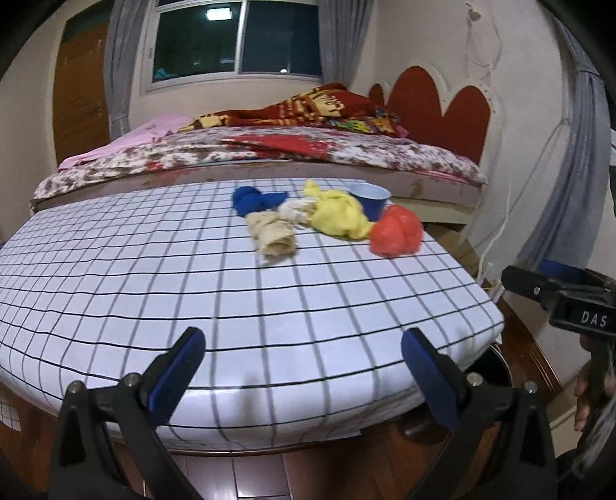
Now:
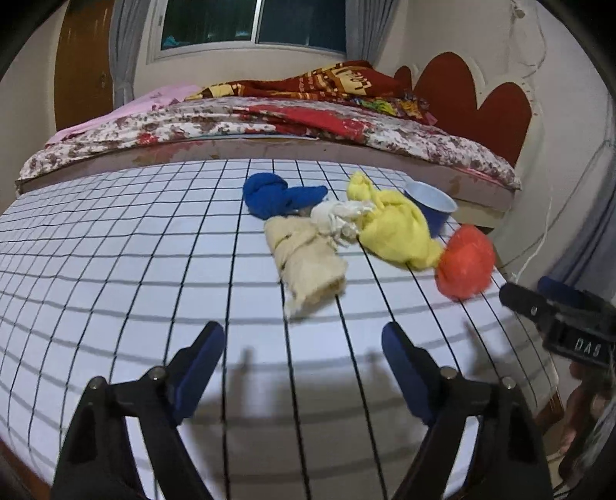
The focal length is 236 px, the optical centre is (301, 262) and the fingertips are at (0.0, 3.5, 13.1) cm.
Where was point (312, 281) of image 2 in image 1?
[270, 239]
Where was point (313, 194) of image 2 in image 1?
[278, 197]
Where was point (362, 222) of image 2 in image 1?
[311, 211]
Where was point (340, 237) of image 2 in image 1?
[298, 224]
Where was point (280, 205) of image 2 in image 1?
[256, 206]
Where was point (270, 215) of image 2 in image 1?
[248, 212]
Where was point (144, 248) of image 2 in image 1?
[164, 239]
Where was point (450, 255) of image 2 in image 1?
[376, 226]
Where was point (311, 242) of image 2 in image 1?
[272, 222]
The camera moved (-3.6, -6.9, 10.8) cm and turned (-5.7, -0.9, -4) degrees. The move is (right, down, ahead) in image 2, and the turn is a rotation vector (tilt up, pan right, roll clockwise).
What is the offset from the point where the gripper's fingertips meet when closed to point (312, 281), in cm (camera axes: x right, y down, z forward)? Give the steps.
Same point in image 1: (270, 239)
Lens distortion: small
Corrected for the turn = (270, 239) rotated by (5.7, 0.9, 4) degrees = (276, 213)
Disparity in y = 213 - 281 = -68 px
Pixels from centre = 213 - 262 = -49 px
Depth = (focal length * move down - pixels from centre * move ahead) / disparity = (236 * (-6.9) - (-49) * 10.8) / (-68) = (-1628.4 - (-529.2)) / (-68) = -1099.2 / (-68) = 16.2 cm
Right of the camera = (x - centre x) * depth / focal length = (312 - 301) * 16.2 / 236 = 0.8 cm
Down from the camera = (y - centre y) * depth / focal length = (281 - 262) * 16.2 / 236 = 1.3 cm
From the fingertips = (right, down, depth) - fingertips = (0.8, 1.3, 16.2) - (0.0, 3.5, 13.1) = (0.8, -2.2, 3.1) cm
If I closed now, would that point be between the fingertips? no
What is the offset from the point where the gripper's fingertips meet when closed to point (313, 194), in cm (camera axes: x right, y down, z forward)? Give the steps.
Same point in image 1: (278, 197)
Lens distortion: too large to triangulate
Depth by eye: about 25.7 cm
Right of the camera: about 1.4 cm
Down from the camera: about -7.6 cm
From the fingertips = (right, down, depth) - fingertips = (1.4, -7.6, 25.7) - (0.0, 3.5, 13.1) = (1.4, -11.1, 12.6) cm
If I closed now, would that point be between the fingertips? no
